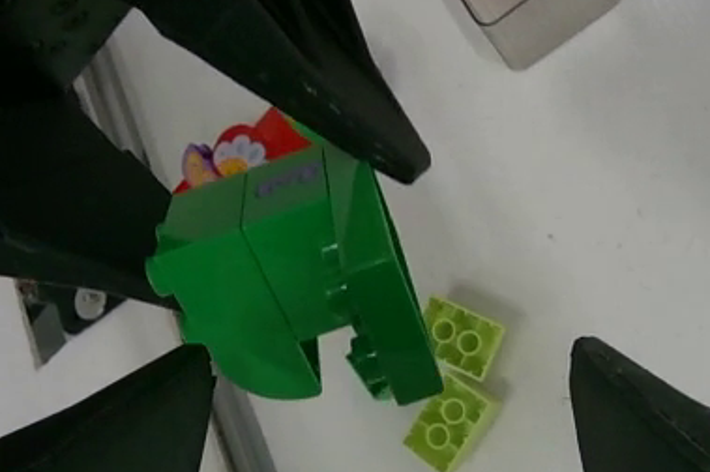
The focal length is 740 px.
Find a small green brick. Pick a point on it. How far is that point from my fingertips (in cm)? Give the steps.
Where the fingertips would meet: at (389, 358), depth ≈ 14.9 cm
Small green brick: at (469, 339), depth ≈ 39.8 cm
Forward = object depth − fingertip depth = 39.8 − 14.9 = 24.9 cm
Right of the fingertips ≈ 3.4 cm
Down from the fingertips ≈ 2.2 cm
Distance = √(forward² + right² + down²) = √(24.9² + 3.4² + 2.2²) = 25.2 cm
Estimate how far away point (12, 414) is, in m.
0.553
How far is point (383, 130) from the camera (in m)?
0.157
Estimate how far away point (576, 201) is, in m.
0.405
